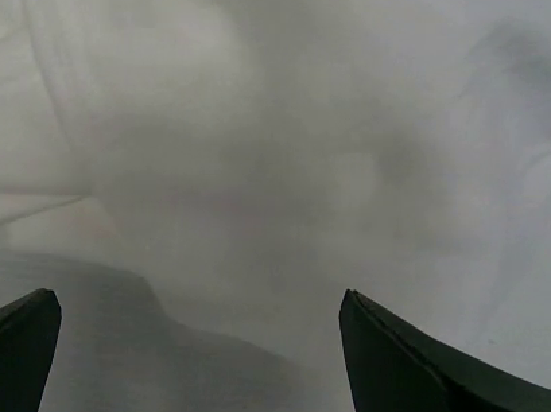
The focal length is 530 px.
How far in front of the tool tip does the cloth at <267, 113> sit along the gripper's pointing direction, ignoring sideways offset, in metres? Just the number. 0.068
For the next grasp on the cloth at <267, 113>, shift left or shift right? right
